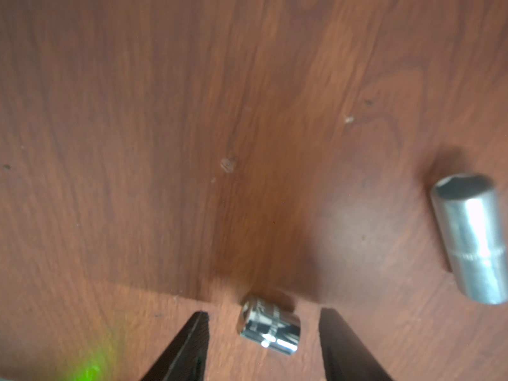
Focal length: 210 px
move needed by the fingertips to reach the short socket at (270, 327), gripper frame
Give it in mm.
Right by 1 mm, down by 5 mm, back by 3 mm
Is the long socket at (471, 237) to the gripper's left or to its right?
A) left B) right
B)
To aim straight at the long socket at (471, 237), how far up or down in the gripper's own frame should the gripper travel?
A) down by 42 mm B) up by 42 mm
B)
